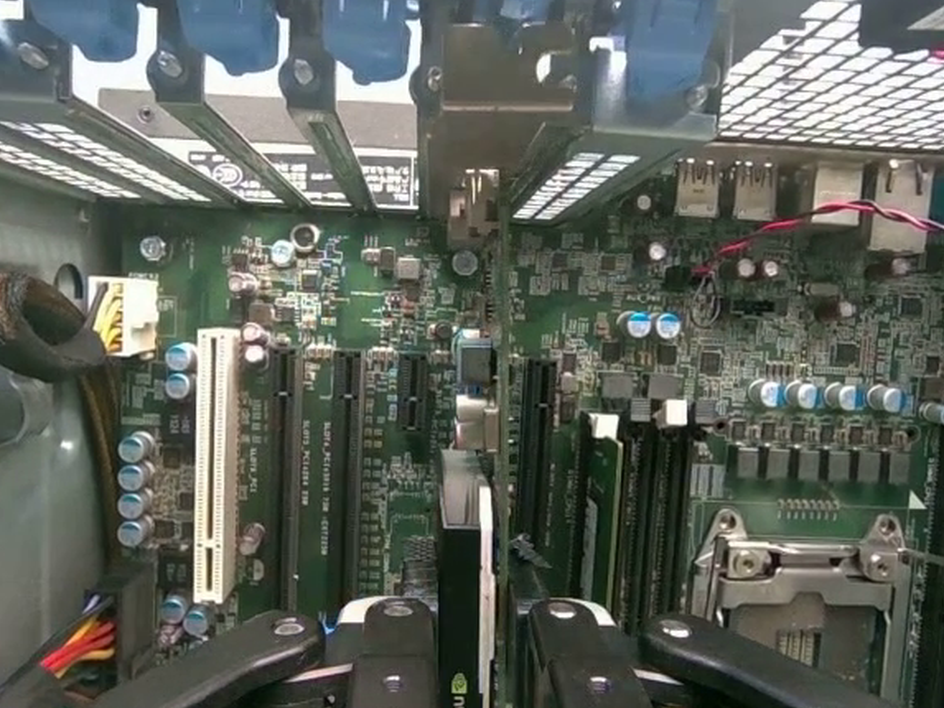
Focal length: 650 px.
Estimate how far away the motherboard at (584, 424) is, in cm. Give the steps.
Actual span ~ 27.2 cm
Endpoints: (123, 398), (936, 445)
Span in pixels = sqrt((936 - 123)**2 + (445 - 398)**2) = 814 px
Distance from the camera = focal length * actual span / span in pixels = 650 * 27.2 / 814 = 21.7 cm
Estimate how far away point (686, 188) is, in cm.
19.6
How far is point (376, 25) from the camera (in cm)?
8.8
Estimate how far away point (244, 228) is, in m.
0.21
